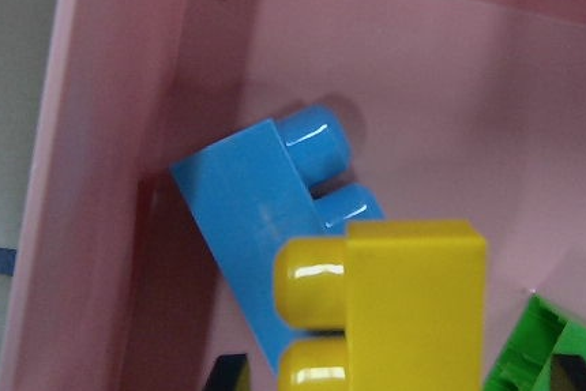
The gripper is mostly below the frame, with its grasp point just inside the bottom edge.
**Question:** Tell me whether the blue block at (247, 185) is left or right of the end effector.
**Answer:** left

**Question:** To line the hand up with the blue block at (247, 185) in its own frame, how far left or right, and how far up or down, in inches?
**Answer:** 2.0 inches left / 1.5 inches up

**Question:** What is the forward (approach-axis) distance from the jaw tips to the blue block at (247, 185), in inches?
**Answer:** roughly 2.3 inches

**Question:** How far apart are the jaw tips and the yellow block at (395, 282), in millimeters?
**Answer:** roughly 25 millimeters

